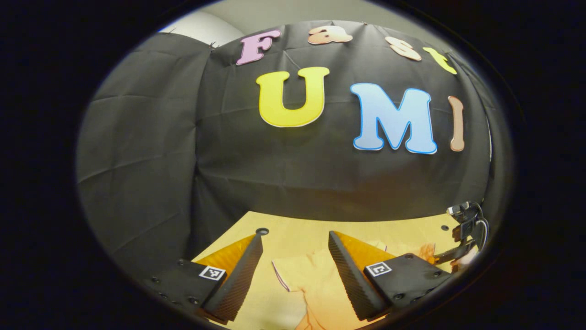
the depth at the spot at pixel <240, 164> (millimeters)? 721 millimeters
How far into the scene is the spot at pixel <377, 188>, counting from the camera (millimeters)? 560 millimeters
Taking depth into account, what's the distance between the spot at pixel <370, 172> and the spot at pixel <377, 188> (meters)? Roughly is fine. 0.09 meters
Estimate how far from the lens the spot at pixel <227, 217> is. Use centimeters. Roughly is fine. 82 centimeters
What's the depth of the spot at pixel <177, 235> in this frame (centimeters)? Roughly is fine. 62 centimeters
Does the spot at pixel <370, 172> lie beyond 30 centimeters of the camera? yes
